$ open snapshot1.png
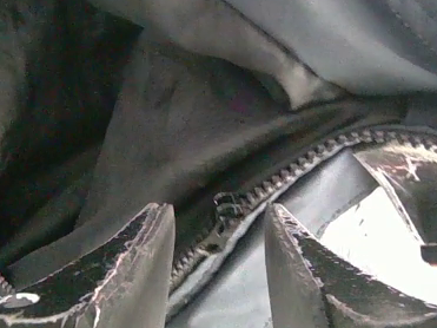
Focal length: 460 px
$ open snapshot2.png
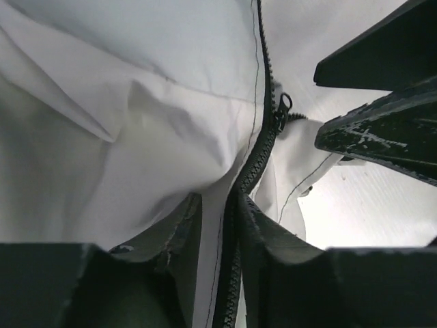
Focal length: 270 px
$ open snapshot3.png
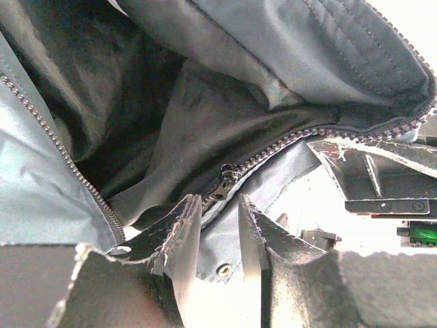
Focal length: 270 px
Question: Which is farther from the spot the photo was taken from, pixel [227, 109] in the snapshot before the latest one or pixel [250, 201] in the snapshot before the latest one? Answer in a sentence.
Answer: Pixel [227, 109] in the snapshot before the latest one lies farther out.

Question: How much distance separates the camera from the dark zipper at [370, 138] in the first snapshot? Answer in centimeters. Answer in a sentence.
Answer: It's about 14 cm away.

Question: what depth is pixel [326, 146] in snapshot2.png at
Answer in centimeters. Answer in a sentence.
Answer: It's about 12 cm away.

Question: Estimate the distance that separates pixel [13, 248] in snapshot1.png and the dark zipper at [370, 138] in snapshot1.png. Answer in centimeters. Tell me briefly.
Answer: roughly 19 cm

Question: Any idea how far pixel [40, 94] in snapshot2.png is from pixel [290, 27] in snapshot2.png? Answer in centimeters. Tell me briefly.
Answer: Approximately 19 cm.

